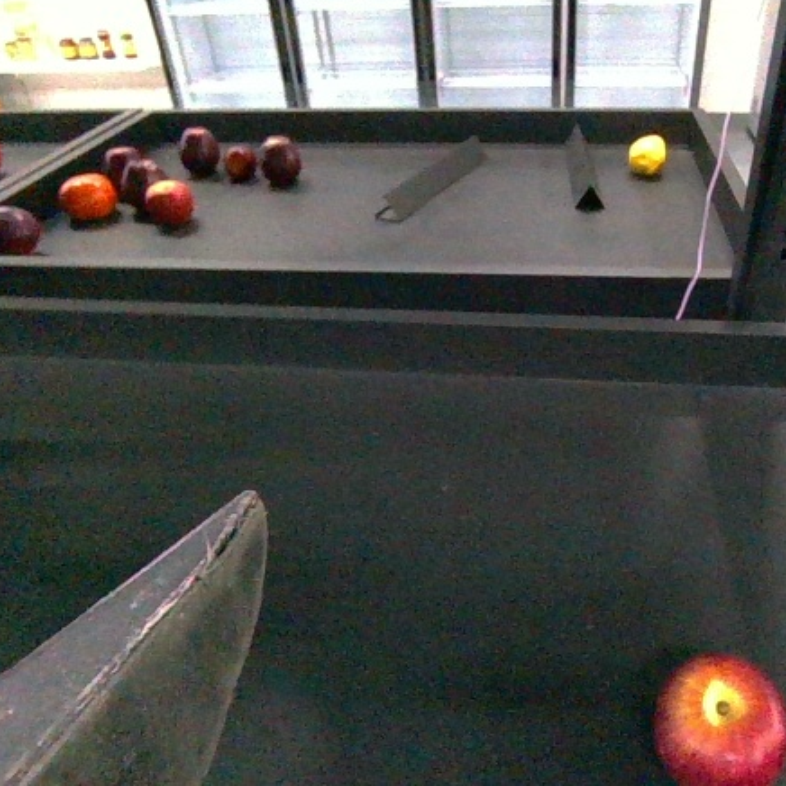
(1) I'm aiming for the red apple @ (720,722): left or right from here? Return JSON.
Solution: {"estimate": "right"}
(2) Camera frame question: should the TCP go up or down to point at the red apple @ (720,722)? Return JSON.
Solution: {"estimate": "down"}
(3) How far off is the red apple @ (720,722) from whoever took this picture, in cm? Return JSON.
Solution: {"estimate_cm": 41.9}
